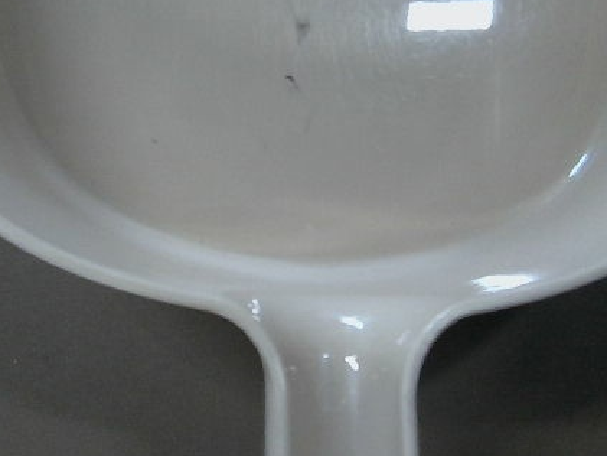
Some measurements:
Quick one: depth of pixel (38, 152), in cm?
19.1 centimetres.
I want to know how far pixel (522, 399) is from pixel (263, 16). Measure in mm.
139 millimetres.
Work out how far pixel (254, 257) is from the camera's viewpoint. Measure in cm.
19.3 centimetres.
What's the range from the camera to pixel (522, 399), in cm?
20.4 centimetres.
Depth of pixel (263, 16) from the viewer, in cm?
20.0 centimetres.
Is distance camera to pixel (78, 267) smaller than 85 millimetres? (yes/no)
No.
